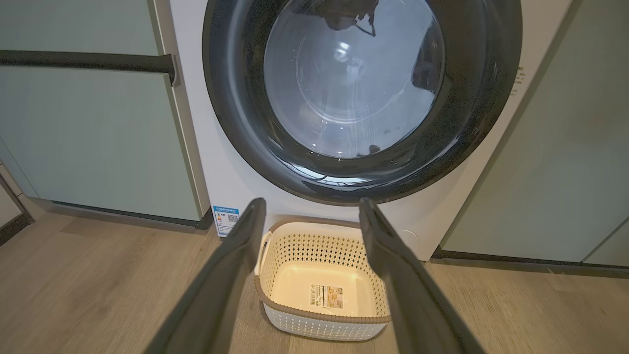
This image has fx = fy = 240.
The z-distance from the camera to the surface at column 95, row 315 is 527 millimetres.
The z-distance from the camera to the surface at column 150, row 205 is 636 millimetres.
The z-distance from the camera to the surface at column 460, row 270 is 672 millimetres.
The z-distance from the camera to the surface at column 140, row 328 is 514 millimetres.
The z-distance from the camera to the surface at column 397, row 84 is 414 millimetres.
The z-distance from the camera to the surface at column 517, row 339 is 527 millimetres.
